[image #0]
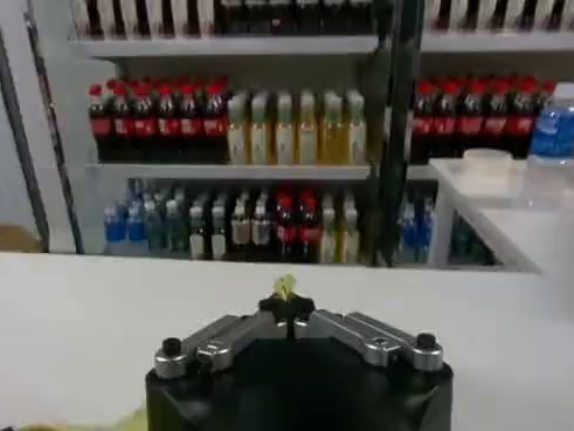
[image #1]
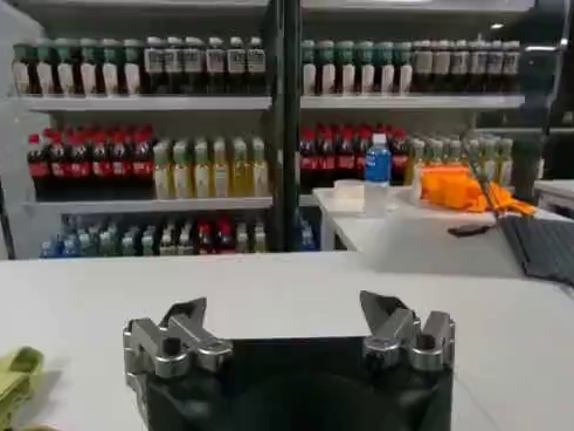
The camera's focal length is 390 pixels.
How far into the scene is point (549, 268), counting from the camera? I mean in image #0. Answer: about 50 cm
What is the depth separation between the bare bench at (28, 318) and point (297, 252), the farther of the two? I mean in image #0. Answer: about 90 cm
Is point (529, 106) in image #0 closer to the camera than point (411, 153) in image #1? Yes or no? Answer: yes
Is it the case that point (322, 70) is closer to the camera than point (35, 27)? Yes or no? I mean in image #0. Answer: no
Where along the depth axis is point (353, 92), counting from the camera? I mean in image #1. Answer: about 147 cm
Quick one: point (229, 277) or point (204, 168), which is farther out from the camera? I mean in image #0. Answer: point (204, 168)
